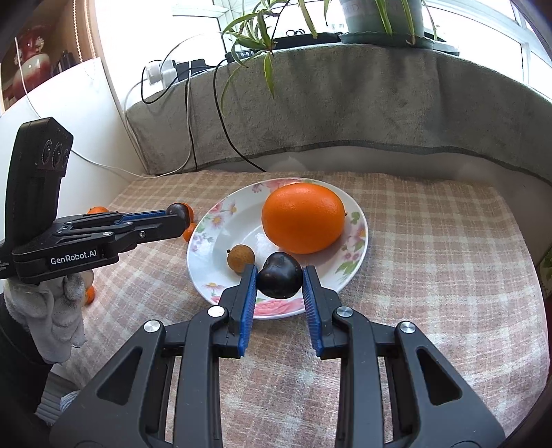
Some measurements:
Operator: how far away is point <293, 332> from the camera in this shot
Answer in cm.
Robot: Close to 15.3 centimetres.
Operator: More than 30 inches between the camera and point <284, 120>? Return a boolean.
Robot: false
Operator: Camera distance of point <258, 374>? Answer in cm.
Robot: Close to 12.9 centimetres.
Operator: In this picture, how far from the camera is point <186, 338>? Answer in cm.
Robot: Estimated at 6.0 centimetres.
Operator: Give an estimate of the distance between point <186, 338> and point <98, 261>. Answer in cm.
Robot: approx 7.8 centimetres
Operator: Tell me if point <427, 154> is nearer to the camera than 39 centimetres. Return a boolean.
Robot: true
